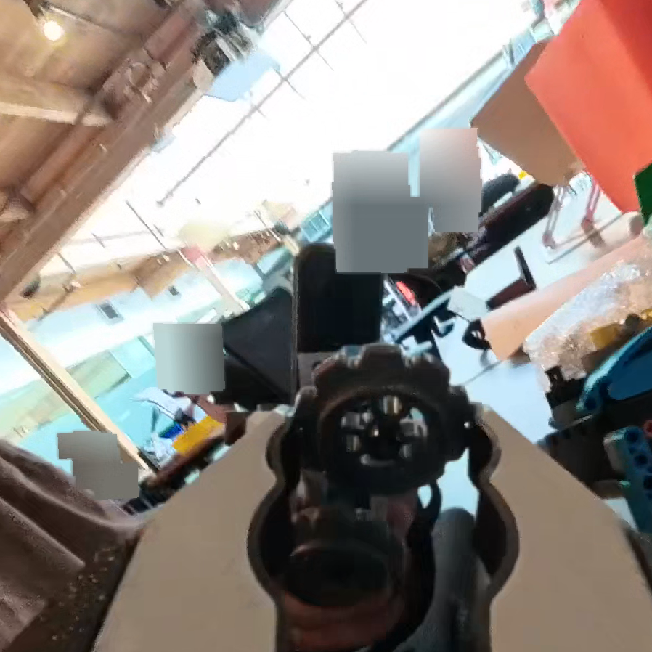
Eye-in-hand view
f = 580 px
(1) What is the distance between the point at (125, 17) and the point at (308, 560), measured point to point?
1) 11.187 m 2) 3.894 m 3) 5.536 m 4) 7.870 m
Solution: 3
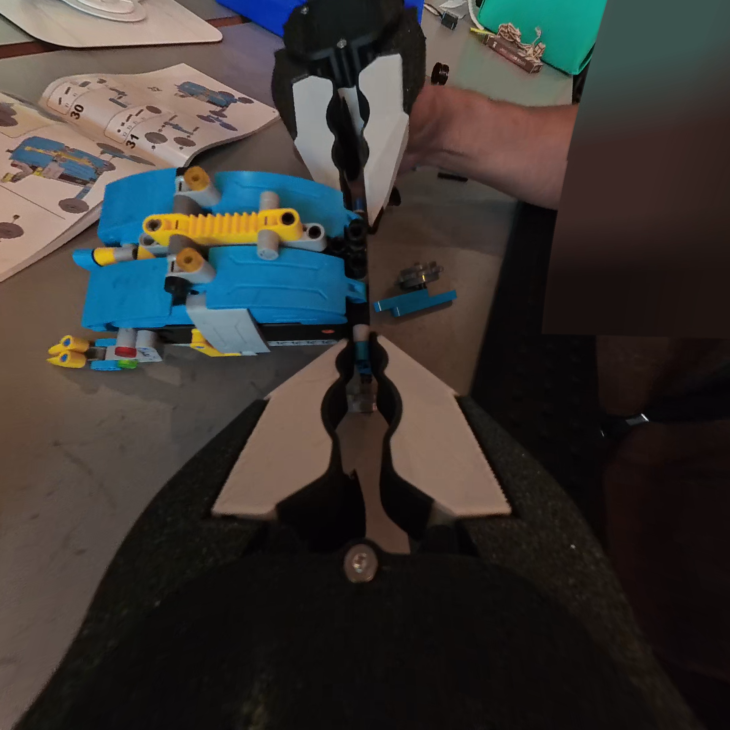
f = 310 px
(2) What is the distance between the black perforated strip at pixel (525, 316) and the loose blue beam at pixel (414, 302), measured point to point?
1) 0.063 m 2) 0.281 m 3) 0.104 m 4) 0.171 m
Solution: 3
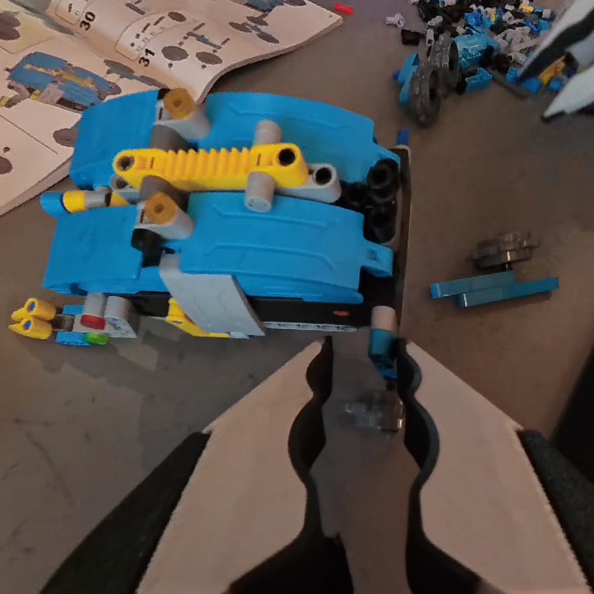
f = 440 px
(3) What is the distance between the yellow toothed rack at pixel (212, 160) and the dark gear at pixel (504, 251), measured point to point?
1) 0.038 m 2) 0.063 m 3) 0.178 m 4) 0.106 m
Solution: 3
